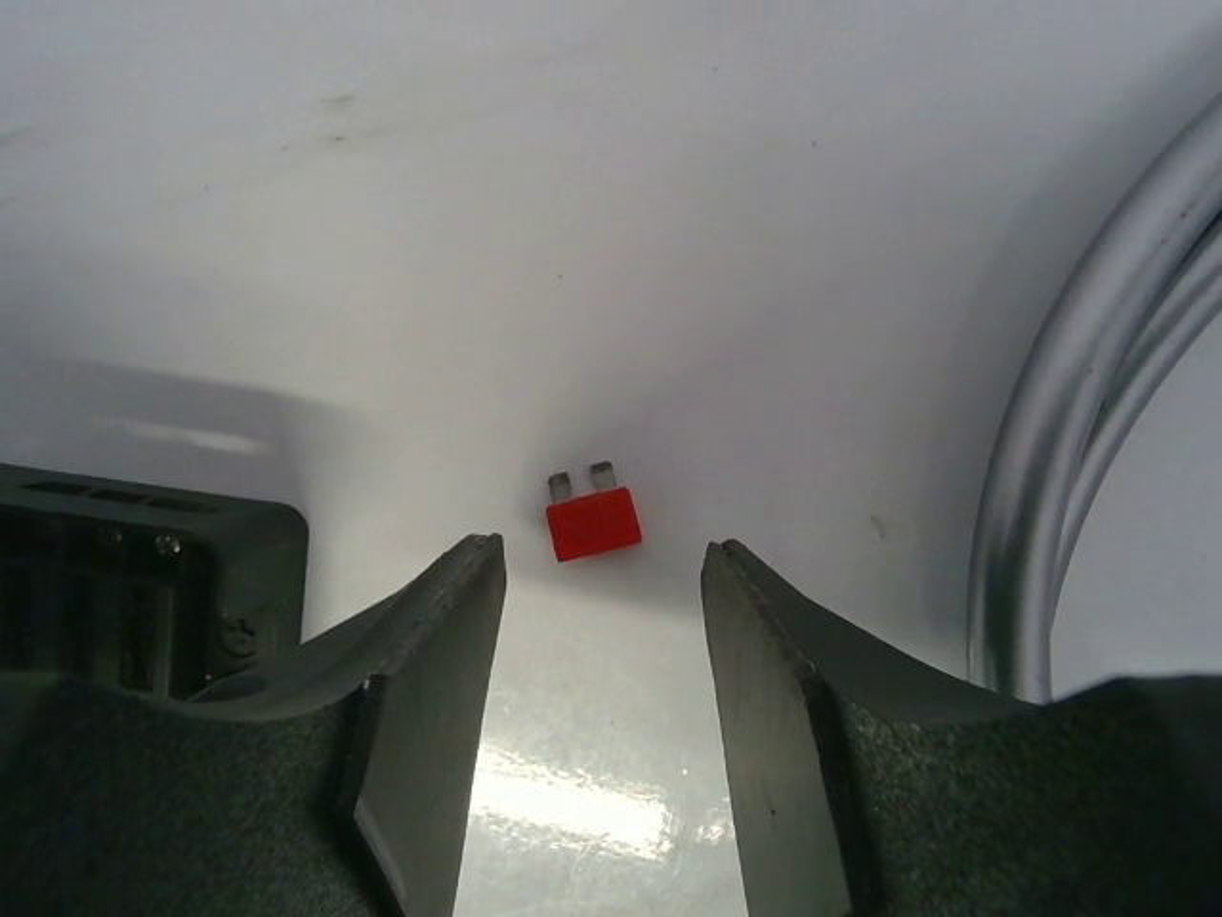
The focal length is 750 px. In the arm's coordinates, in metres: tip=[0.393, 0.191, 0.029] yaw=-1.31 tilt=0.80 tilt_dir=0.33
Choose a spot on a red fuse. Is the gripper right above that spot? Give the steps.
Red fuse: at (596, 524)
Spot straight below the gripper: (594, 542)
Gap right in the picture ≈ 0.001 m
Gap up in the picture ≈ 0.004 m
Picture right, in the arm's axes = (cos(yaw), sin(yaw)) = (cos(-1.31), sin(-1.31)) = (0.258, -0.966)
Picture up, in the arm's axes = (-sin(yaw), cos(yaw)) = (0.966, 0.258)
Move = gap right × picture right + gap up × picture up = 0.001 × (0.258, -0.966) + 0.004 × (0.966, 0.258) = (0.004, 0.000) m
Target = tip + move = (0.393, 0.191) + (0.004, 0.000) = (0.397, 0.191) m
Distance to move = √(0.004² + 0.000²) = 0.004 m
Lined up (within 0.02 m)? 0.004 < 0.02, so yes
